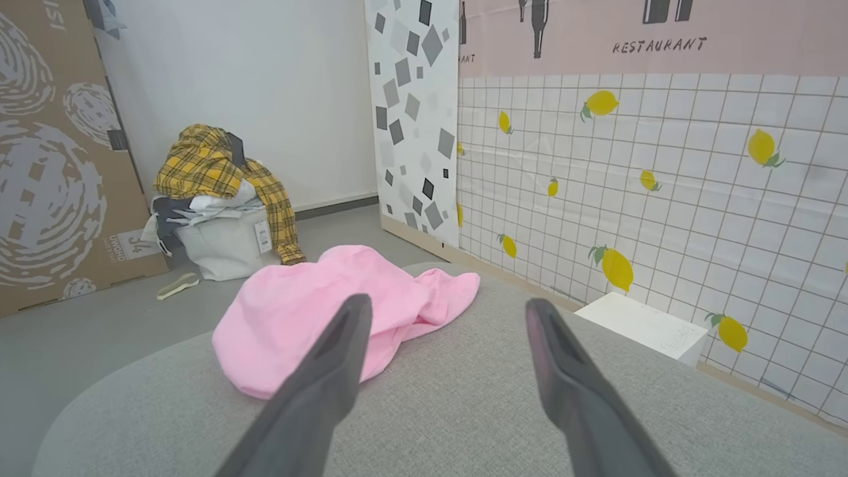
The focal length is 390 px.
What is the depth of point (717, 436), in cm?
28.6
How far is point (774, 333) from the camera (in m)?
0.69
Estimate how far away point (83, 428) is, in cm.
33.6
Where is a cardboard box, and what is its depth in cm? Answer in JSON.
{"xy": [38, 209], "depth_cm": 123.9}
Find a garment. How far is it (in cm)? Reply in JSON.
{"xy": [288, 301], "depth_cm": 37.3}
